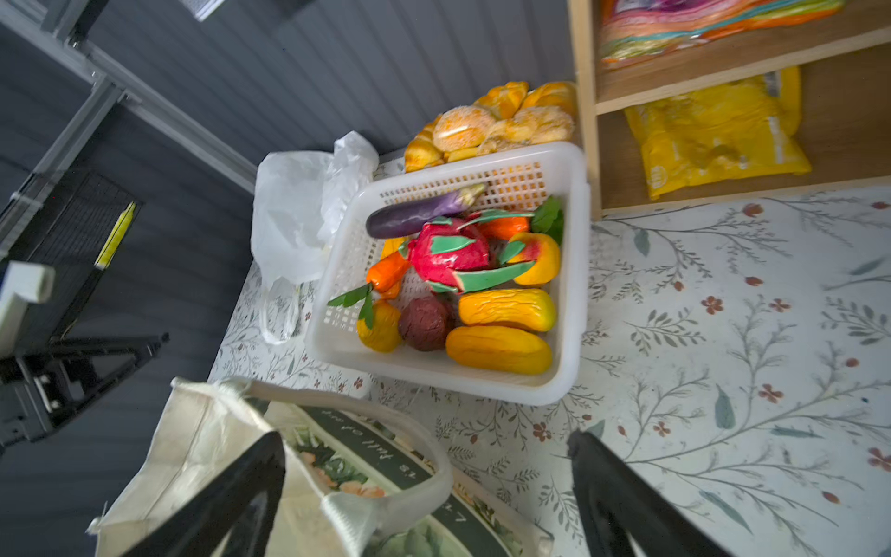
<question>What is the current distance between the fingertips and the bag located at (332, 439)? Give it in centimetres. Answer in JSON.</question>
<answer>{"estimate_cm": 24.4}</answer>
